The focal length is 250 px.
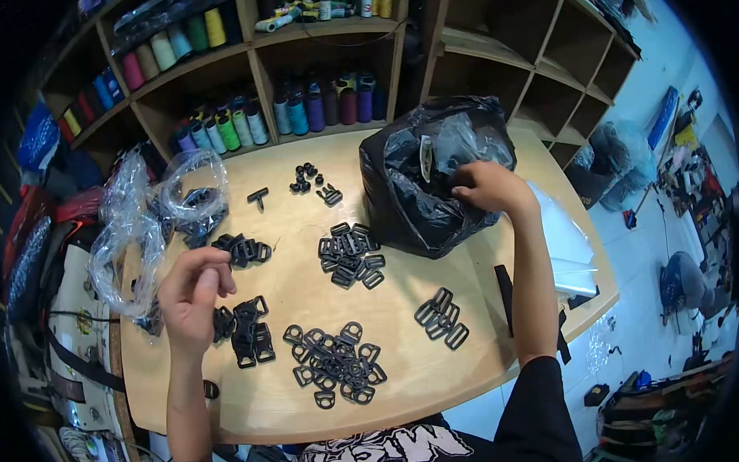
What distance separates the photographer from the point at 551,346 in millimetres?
251

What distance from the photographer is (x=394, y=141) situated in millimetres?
339

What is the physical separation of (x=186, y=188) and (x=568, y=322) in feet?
2.850

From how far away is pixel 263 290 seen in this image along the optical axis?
0.373 meters

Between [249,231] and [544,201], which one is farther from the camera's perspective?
[544,201]

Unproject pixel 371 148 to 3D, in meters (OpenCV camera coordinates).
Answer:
(0.004, -0.126, 0.363)

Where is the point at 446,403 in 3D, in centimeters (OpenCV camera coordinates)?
(12.2, 27.1, 30.9)

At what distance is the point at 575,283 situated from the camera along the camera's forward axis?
36.9 centimetres

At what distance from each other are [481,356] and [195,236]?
1.810ft

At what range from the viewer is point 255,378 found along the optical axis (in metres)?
0.304

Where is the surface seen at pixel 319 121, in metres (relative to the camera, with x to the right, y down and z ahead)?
(-0.142, -0.313, 0.652)

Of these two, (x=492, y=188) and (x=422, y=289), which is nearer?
(x=492, y=188)

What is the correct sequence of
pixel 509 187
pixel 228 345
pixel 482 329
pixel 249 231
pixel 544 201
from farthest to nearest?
pixel 544 201 → pixel 249 231 → pixel 482 329 → pixel 228 345 → pixel 509 187

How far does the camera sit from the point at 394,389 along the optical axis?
0.314m

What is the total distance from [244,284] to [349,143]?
0.376 metres

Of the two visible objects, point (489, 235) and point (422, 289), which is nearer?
point (422, 289)

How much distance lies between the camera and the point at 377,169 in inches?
13.70

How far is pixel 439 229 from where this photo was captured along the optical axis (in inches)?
13.87

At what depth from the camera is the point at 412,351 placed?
34.1 centimetres

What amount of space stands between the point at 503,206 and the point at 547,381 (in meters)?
0.251

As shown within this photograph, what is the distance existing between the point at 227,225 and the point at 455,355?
0.469 metres

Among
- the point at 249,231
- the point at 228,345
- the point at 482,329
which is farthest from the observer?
the point at 249,231

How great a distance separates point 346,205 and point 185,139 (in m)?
0.539
